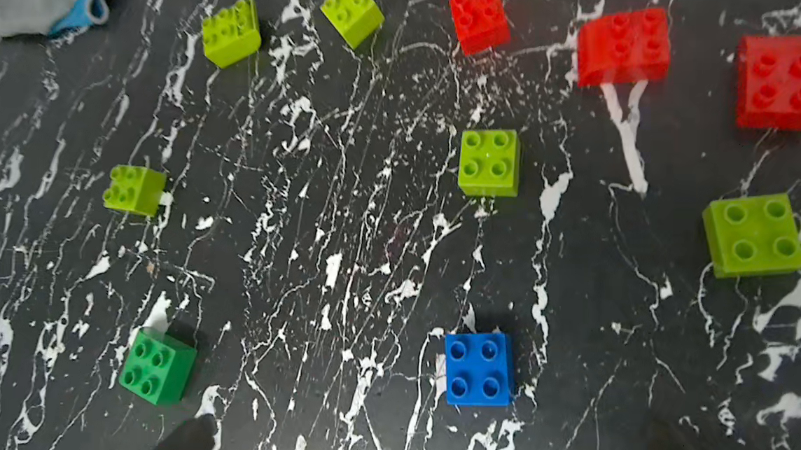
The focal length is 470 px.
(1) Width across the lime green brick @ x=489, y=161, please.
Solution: 3.4 cm.
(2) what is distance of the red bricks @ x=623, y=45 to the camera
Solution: 25.9 cm.
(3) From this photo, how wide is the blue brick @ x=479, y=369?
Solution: 3.4 cm.
